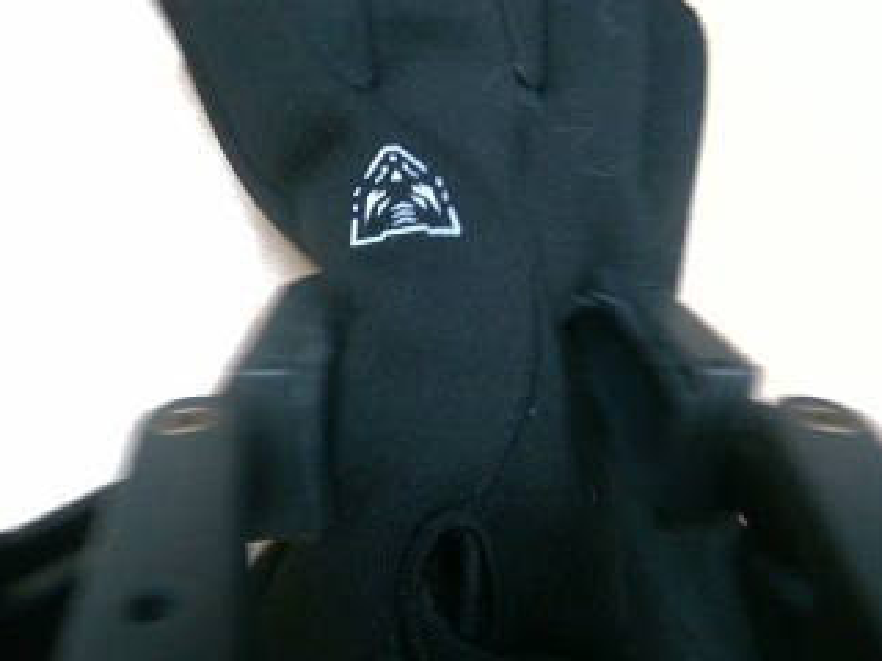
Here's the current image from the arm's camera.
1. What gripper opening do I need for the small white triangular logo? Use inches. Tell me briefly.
0.6 inches
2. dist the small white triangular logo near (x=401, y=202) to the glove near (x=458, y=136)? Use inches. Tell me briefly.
0.8 inches or so.
